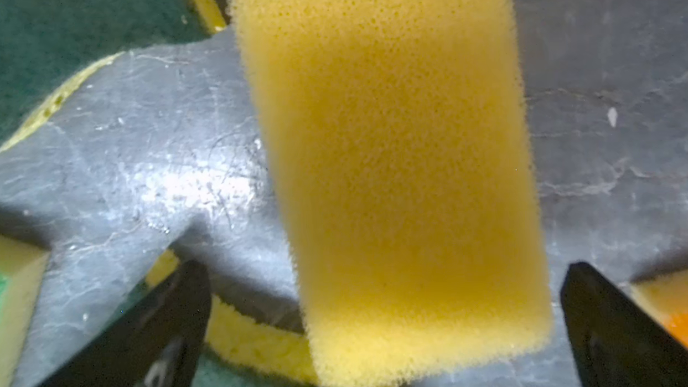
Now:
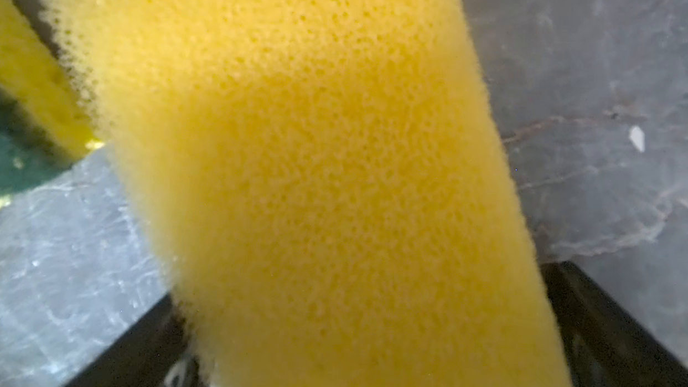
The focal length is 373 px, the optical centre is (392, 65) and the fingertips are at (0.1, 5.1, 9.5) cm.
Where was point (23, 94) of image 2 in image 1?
out of view
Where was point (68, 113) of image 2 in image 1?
out of view
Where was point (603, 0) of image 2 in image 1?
[610, 14]
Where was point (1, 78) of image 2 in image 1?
out of view
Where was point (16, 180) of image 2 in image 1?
[176, 33]
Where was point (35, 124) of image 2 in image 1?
out of view
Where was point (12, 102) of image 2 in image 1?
out of view
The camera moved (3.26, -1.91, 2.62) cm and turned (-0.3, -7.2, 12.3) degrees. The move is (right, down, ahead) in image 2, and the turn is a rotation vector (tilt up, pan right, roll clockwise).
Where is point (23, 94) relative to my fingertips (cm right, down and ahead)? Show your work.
In image 1: out of view, so can't triangulate
Depth ≈ 8.2 cm
Right of the camera = (x − centre x) × depth / focal length = (23 − 392) × 8.2 / 373 = -8.1 cm
Down from the camera = (y − centre y) × depth / focal length = (94 − 65) × 8.2 / 373 = 0.6 cm
From the fingertips = (right, down, depth) − fingertips = (-8.1, 0.6, 8.2) − (0.1, 5.1, 9.5) = (-8.2, -4.5, -1.3) cm
Between the fingers? no
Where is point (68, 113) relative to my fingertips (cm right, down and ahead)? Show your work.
In image 1: out of view, so can't triangulate
Depth ≈ 8.8 cm
Right of the camera = (x − centre x) × depth / focal length = (68 − 392) × 8.8 / 373 = -7.6 cm
Down from the camera = (y − centre y) × depth / focal length = (113 − 65) × 8.8 / 373 = 1.1 cm
From the fingertips = (right, down, depth) − fingertips = (-7.6, 1.1, 8.8) − (0.1, 5.1, 9.5) = (-7.7, -4.0, -0.7) cm
Between the fingers? no
